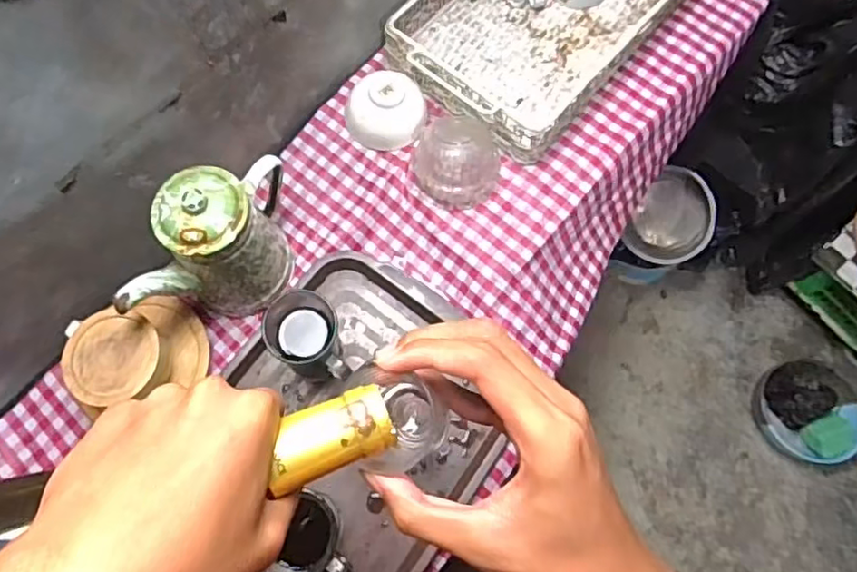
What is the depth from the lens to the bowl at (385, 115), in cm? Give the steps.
Edge pixels: (344, 110), (426, 110)
True size across the line of sight ≈ 10.9 cm
Size in pixels = 426 − 344 = 82 px
Focal length ≈ 620 px
Distance from the camera = focal length × true size ÷ size in pixels = 620 × 10.9 ÷ 82 = 82.4 cm
